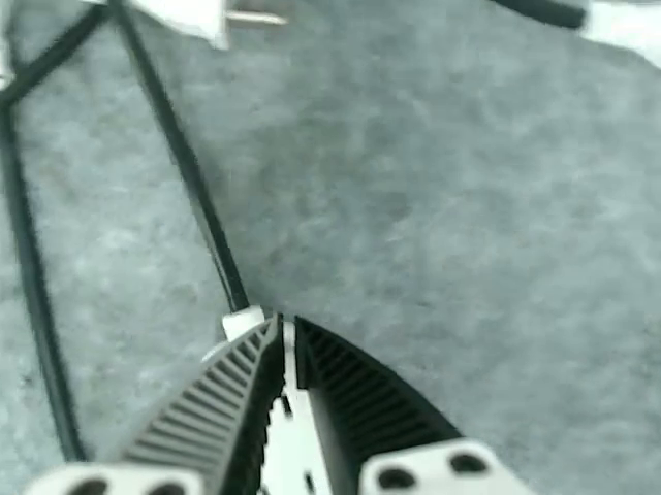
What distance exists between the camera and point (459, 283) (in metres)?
0.137

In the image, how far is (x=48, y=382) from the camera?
135 millimetres

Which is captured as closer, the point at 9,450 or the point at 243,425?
the point at 243,425

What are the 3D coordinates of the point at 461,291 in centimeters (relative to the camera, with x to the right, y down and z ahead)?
(3.9, 1.3, 13.8)

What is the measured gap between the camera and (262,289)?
135 millimetres

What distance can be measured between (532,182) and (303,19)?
7.7 cm

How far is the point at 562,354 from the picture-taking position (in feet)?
0.466

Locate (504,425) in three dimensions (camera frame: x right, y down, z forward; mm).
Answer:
(55, 55, 145)

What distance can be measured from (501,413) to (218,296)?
9.3 centimetres

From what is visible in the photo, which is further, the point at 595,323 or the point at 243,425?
the point at 595,323

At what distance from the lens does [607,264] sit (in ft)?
0.453

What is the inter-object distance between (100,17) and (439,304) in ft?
0.395

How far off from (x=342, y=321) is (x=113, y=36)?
99 millimetres

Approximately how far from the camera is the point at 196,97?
125mm

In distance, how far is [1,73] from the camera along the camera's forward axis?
0.117 meters

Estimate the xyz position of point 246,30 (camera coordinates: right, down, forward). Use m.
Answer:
(-0.022, -0.057, 0.122)

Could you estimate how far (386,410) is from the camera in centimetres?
8.9

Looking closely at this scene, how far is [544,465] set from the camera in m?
0.148

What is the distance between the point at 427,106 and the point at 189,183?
0.068m

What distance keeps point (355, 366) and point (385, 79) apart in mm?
76
